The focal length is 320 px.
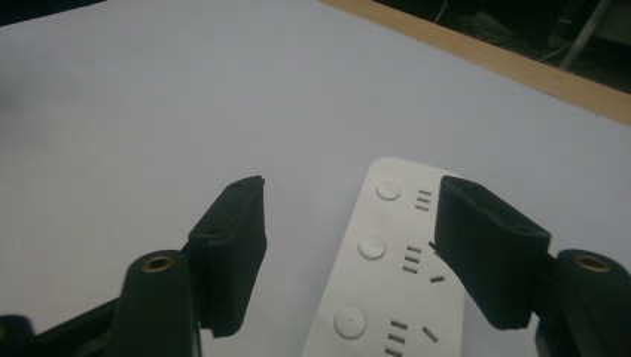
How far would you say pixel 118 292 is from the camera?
19.4cm

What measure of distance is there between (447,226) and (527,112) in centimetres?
28.4

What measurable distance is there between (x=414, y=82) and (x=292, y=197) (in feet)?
0.643

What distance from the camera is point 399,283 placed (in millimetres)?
164

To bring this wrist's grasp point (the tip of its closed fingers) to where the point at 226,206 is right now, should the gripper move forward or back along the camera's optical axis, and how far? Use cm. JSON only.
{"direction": "back", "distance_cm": 3.1}

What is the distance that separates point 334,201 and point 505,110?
202mm

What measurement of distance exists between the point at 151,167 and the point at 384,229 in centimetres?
19.2

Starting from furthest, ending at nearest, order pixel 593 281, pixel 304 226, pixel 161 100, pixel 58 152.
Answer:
1. pixel 161 100
2. pixel 58 152
3. pixel 304 226
4. pixel 593 281

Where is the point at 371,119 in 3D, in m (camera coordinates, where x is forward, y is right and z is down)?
(0.301, 0.052, -0.054)

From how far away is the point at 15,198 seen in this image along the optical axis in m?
0.239

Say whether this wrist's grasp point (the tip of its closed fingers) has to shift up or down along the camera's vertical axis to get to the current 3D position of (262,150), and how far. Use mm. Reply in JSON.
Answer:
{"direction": "up", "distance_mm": 29}

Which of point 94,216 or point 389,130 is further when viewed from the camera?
point 389,130

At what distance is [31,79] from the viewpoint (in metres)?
0.344

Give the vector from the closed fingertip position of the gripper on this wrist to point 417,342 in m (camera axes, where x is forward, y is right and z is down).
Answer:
(0.033, 0.038, 0.068)

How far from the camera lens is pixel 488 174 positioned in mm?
258

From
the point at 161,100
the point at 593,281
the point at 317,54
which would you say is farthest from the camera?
the point at 317,54

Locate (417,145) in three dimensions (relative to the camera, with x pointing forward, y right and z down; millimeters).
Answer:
(279, 88, -29)

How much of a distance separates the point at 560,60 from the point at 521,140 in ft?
5.925

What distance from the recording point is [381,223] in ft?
0.616

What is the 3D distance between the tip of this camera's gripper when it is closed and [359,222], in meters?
0.080

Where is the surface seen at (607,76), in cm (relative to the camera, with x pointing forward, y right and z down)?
(149.2, 135.9, -47.2)

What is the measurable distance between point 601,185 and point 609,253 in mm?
67

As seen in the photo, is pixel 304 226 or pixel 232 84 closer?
pixel 304 226

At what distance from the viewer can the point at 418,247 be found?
17.8cm

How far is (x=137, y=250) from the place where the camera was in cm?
21.2

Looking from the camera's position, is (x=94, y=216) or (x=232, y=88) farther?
(x=232, y=88)

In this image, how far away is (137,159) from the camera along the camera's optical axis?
26.7 centimetres
